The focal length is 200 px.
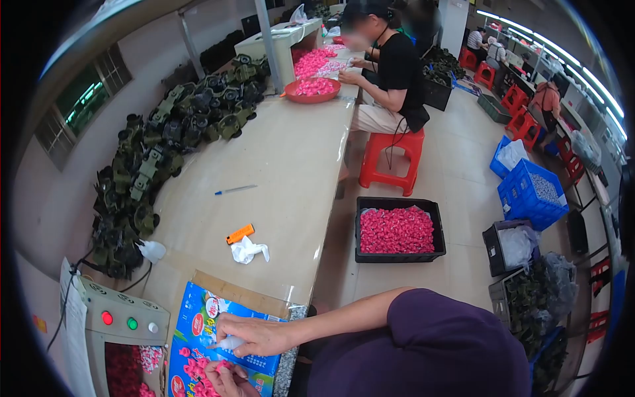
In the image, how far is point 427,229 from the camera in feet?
3.800

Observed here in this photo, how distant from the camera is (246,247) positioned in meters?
0.458

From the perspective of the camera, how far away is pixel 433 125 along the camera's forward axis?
208.7 cm

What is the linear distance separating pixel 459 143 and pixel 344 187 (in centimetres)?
158.5

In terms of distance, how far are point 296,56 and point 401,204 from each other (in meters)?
1.172

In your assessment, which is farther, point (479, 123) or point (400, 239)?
point (479, 123)

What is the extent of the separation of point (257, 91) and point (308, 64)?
18.05 inches

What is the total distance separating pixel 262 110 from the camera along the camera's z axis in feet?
2.545

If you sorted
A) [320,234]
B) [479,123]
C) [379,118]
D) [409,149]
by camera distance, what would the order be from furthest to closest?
1. [479,123]
2. [409,149]
3. [379,118]
4. [320,234]

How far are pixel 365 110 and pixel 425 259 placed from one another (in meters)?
0.906

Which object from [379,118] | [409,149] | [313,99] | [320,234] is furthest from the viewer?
[409,149]

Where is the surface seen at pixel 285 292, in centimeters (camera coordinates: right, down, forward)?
(-8.8, 18.6, 41.9)

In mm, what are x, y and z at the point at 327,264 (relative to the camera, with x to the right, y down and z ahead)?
(17, 329, 1174)

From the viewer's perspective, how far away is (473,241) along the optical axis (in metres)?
1.222

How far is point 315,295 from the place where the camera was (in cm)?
107.7

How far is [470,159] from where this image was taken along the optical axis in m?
1.661

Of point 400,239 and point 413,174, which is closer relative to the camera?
point 400,239

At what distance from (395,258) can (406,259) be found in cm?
7.2

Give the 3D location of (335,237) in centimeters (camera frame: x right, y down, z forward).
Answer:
(6.3, 17.6, 123.7)

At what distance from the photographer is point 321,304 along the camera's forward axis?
1022 mm

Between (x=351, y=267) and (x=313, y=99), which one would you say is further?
(x=351, y=267)

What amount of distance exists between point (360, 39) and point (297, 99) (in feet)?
2.150

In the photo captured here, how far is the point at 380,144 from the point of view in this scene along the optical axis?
108.3cm
